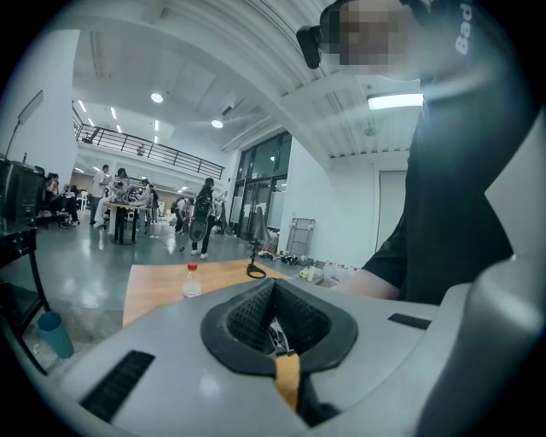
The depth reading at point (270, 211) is 13.5 ft.
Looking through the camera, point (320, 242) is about 9.4 ft away.
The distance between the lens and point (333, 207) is 9.1 ft.
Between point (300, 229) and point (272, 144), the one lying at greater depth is point (272, 144).
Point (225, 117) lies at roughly 12.5 ft from the camera.
